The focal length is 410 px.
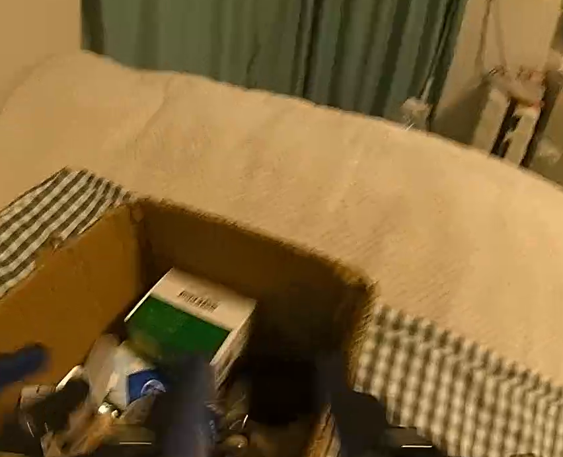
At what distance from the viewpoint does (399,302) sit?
0.42 meters

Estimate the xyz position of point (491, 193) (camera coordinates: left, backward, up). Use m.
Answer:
(-0.293, -0.514, 0.053)

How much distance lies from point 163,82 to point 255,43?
4.063 feet

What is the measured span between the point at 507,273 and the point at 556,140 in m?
1.50

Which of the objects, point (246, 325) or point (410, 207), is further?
point (410, 207)

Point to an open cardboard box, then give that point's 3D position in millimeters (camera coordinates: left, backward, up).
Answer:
[57,287], at (170, -274, -43)

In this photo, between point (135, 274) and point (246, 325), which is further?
point (135, 274)

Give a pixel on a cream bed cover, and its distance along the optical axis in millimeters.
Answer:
(334, 168), 538 millimeters

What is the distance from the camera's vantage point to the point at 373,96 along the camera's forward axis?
220.7 centimetres

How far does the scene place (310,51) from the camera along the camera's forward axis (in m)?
2.20

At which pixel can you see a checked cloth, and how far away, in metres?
[499, 386], 0.353 metres

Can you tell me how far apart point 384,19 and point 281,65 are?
24.89 inches

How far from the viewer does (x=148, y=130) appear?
59.1 cm

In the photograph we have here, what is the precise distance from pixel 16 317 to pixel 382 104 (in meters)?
2.24

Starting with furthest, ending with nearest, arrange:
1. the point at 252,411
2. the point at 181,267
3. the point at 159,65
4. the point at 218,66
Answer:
the point at 218,66 → the point at 159,65 → the point at 181,267 → the point at 252,411

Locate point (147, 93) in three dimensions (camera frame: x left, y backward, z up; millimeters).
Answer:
(238, -679, 246)

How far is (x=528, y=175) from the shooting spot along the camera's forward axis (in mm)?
579

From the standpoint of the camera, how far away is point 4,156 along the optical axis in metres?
0.50

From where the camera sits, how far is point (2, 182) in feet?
1.50

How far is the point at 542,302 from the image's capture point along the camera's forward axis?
0.42 metres
